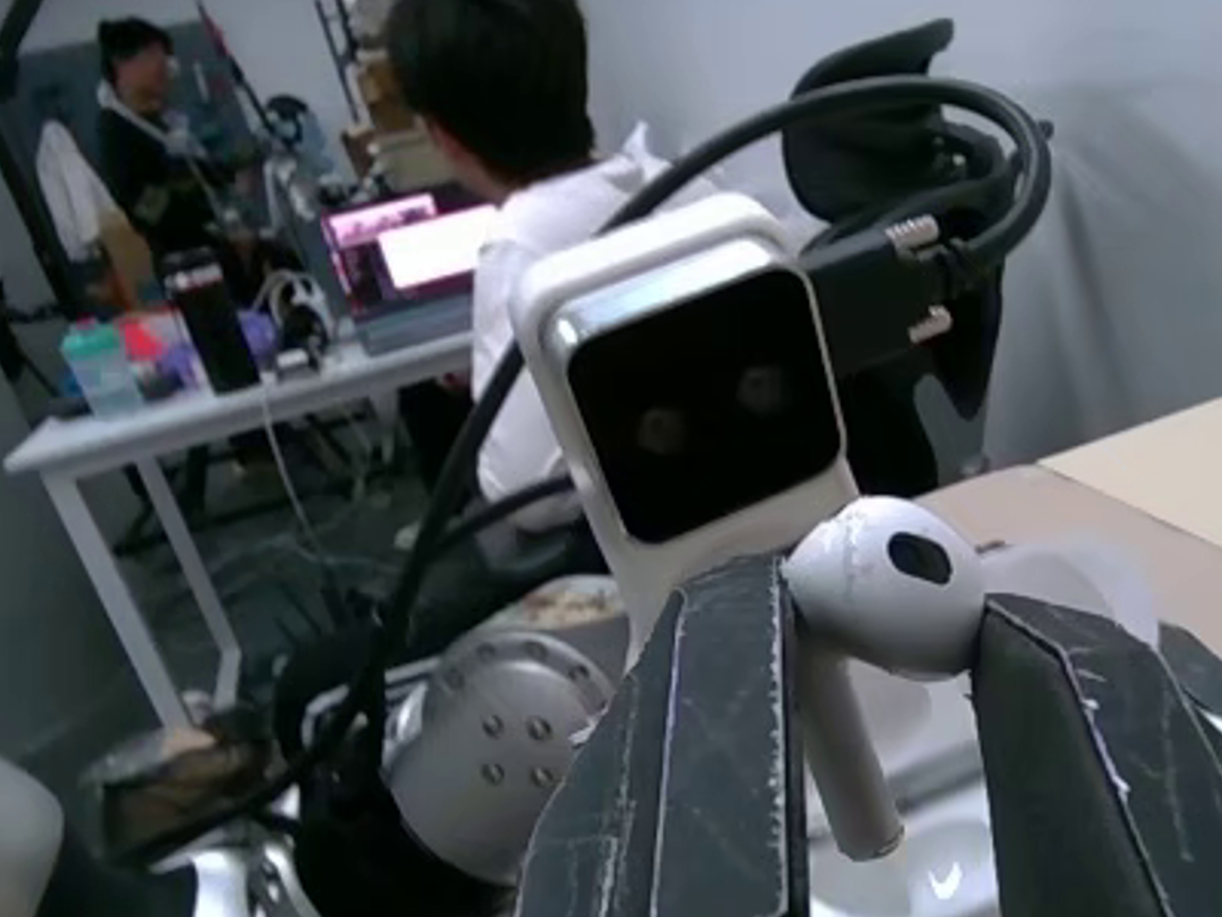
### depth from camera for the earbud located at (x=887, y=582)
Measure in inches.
It's roughly 3.7 inches from the lens.

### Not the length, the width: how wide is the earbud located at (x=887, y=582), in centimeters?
About 1.6 centimeters, judging by the image.

